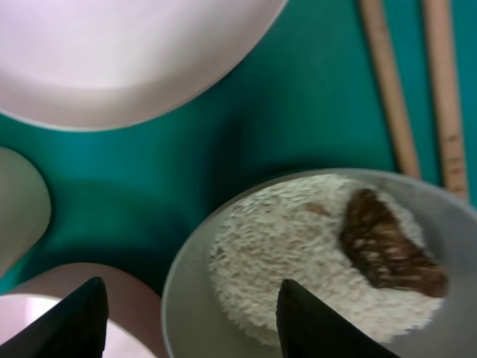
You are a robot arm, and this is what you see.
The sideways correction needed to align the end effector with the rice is four centimetres right.
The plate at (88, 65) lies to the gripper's left.
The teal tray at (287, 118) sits nine centimetres from the gripper's fingertips.
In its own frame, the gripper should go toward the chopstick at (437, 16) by nine centimetres right and eight centimetres up.
